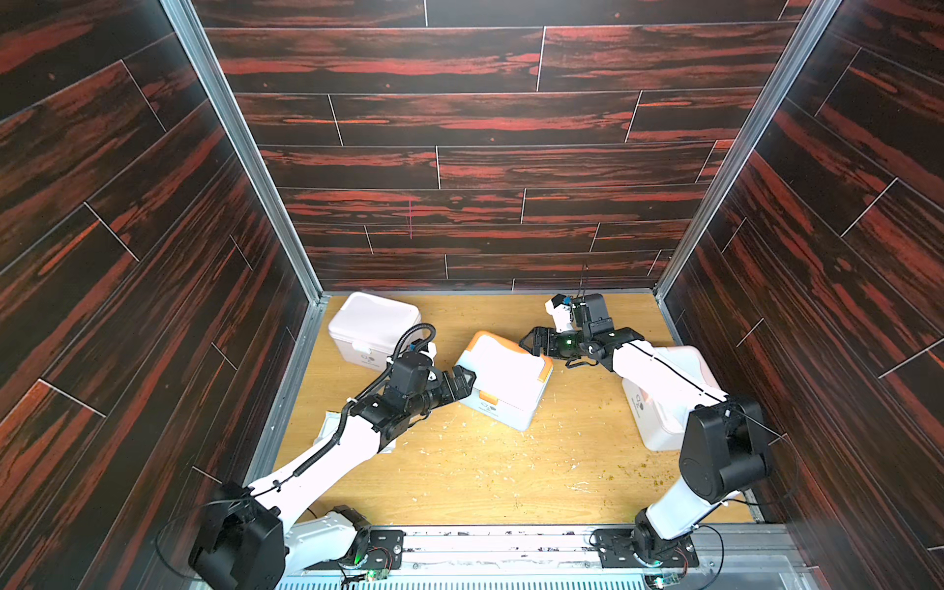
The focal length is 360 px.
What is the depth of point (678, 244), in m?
1.103
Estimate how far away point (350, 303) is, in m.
0.994
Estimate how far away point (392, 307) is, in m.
0.985
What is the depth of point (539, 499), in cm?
82.1
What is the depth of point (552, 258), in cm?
113.5
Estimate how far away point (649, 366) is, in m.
0.571
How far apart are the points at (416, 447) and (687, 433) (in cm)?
61.9
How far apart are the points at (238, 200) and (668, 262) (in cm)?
123.6
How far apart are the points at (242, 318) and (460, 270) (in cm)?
62.5
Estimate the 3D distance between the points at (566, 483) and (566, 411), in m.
0.186
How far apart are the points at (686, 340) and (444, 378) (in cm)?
84.4
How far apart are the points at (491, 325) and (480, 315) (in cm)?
7.1
